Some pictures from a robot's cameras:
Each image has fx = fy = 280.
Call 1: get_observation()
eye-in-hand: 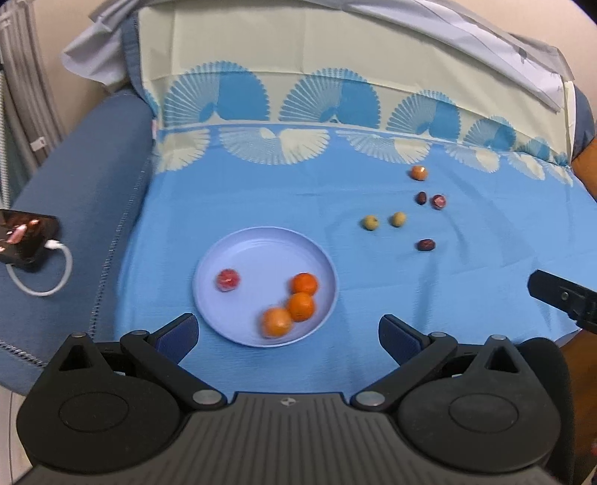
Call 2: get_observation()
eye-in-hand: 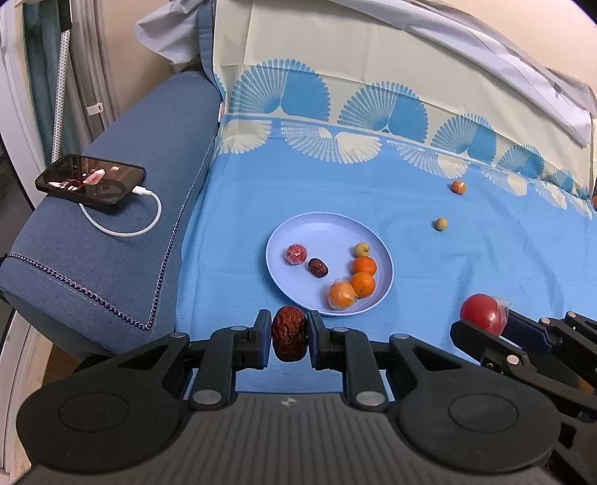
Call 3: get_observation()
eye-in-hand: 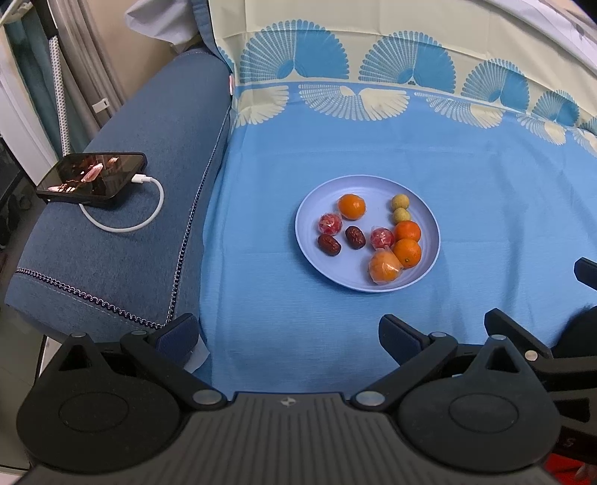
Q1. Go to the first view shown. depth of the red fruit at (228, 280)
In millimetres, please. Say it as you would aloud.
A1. Three hundred seventy-four millimetres.

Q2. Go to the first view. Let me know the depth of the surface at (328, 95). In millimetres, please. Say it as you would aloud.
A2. Six hundred twenty-four millimetres.

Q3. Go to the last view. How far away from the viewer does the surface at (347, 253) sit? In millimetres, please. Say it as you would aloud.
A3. Three hundred fifty-eight millimetres.

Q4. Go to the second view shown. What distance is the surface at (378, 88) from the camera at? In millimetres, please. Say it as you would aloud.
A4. Six hundred thirty millimetres.

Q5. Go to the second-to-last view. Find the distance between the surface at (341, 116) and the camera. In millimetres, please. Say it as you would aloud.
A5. Six hundred eighty-six millimetres.

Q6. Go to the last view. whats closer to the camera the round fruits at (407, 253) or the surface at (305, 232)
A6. The round fruits at (407, 253).

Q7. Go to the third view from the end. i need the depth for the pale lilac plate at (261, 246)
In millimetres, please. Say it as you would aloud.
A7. Four hundred thirty-five millimetres.

